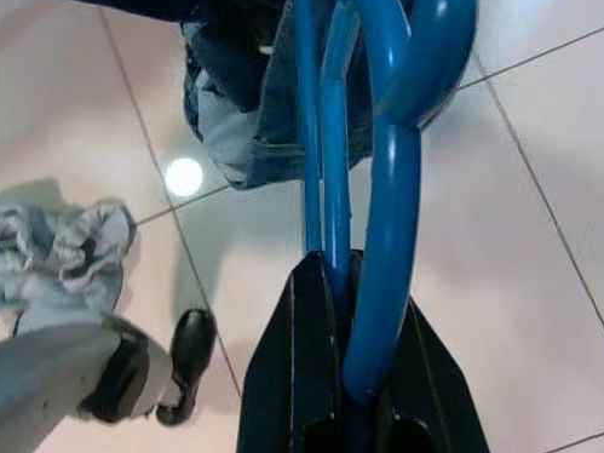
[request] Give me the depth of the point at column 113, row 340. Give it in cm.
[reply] The point at column 113, row 340 sits about 45.1 centimeters away.
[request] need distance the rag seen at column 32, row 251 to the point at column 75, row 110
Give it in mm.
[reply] approx 256 millimeters
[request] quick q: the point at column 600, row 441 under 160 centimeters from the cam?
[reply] yes
